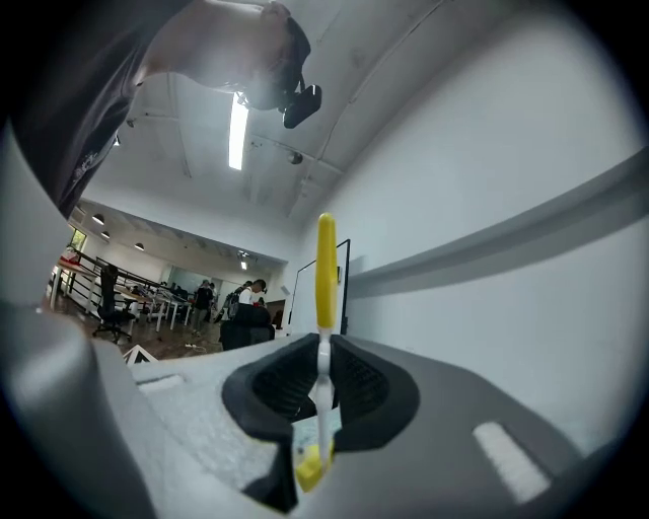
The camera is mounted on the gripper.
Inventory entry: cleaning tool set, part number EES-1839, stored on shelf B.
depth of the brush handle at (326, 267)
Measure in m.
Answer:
0.11 meters
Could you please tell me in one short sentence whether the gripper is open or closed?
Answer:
The gripper is closed around a tool.
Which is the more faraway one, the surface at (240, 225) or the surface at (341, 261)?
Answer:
The surface at (240, 225)
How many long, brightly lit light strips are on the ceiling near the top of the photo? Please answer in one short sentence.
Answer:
There is one long, bright light strip.
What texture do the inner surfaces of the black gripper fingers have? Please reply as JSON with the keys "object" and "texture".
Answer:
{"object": "black gripper fingers", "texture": "ridged"}
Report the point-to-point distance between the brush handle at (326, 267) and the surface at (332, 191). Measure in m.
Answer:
2.62 meters
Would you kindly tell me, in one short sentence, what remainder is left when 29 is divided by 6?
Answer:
The remainder is 5.
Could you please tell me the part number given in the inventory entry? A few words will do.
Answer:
Part number EES-1839
